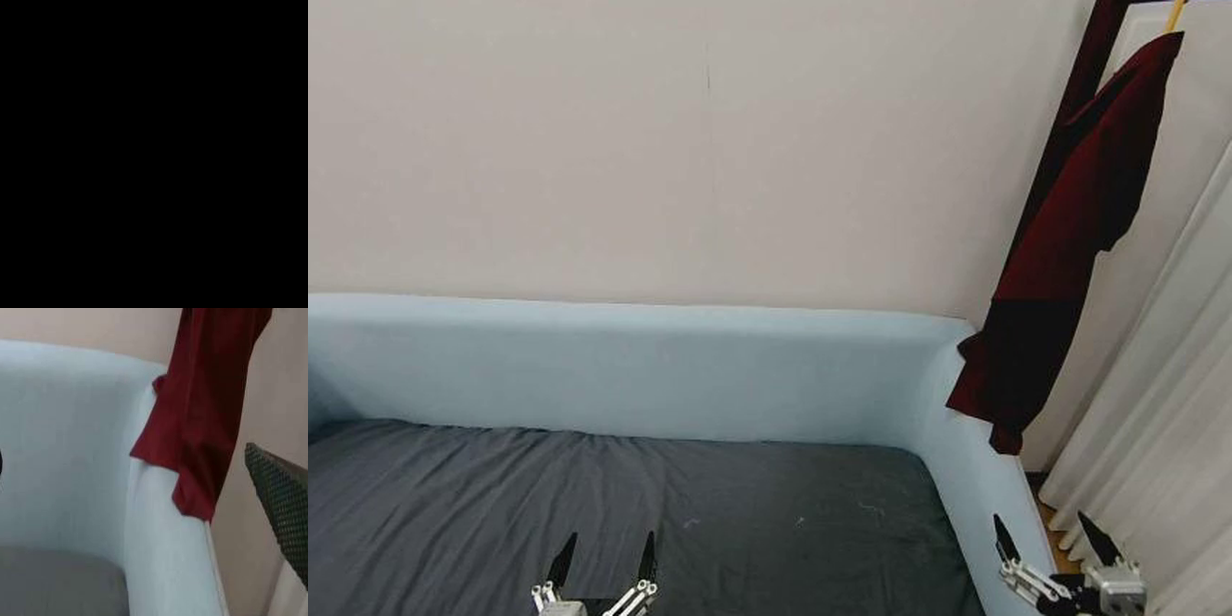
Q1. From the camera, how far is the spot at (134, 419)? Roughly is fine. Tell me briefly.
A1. Roughly 74 cm from the viewpoint.

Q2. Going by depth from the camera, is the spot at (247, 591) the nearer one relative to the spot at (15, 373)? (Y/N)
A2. N

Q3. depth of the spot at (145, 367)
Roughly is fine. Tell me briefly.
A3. Depth: 74 cm.

